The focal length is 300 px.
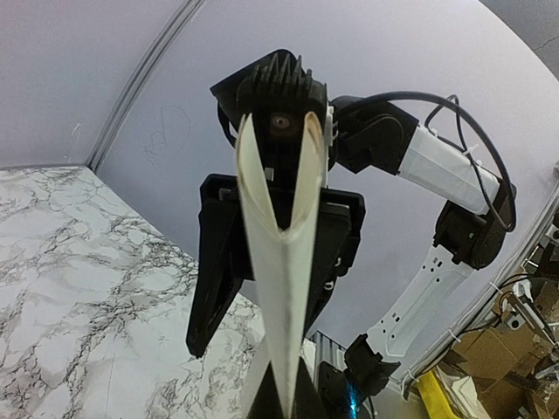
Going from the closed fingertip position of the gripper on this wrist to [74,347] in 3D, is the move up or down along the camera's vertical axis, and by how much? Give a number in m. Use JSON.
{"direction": "down", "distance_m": 0.099}

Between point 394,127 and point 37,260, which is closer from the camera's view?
point 394,127

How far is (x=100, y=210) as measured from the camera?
51.9cm

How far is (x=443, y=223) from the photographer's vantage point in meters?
0.388

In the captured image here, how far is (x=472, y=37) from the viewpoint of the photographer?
52.1 cm

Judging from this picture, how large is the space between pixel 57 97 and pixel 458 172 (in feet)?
2.280

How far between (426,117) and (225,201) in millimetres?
557

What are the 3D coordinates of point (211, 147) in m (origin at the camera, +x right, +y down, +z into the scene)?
(-0.166, -0.155, 0.644)

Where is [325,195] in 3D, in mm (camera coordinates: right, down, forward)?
(24, -12, 176)

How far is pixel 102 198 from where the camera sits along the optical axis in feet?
1.840

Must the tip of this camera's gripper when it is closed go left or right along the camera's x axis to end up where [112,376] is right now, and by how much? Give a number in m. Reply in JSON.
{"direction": "left", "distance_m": 0.198}

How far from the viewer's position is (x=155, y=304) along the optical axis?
0.418m

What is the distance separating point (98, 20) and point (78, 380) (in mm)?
599

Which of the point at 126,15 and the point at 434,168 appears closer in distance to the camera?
the point at 434,168

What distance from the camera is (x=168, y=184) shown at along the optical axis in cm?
67.0

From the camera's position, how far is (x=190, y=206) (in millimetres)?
670

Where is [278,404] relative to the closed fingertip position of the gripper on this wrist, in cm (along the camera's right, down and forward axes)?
(-0.3, -0.5, -2.8)

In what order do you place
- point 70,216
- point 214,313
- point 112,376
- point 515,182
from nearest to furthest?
point 214,313
point 112,376
point 70,216
point 515,182

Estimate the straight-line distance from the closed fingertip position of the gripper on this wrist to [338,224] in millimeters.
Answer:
85

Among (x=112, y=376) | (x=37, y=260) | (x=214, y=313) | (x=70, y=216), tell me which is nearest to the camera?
(x=214, y=313)

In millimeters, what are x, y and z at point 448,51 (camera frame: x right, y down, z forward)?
(378, -377, 538)

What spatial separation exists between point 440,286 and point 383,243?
25.4cm

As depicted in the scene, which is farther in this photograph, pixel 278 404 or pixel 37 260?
pixel 37 260

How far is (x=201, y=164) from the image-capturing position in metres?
0.652

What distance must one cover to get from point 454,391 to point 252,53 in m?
0.997

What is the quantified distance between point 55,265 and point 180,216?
0.362m

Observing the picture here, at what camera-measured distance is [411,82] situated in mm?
564
